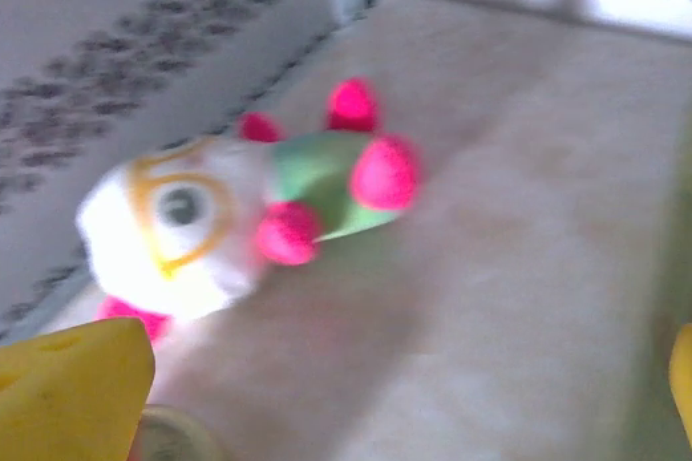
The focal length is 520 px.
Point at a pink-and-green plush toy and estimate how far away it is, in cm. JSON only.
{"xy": [186, 223], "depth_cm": 27.2}
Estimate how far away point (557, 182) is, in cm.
37.2
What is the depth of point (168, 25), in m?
0.42
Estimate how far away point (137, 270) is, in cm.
26.7
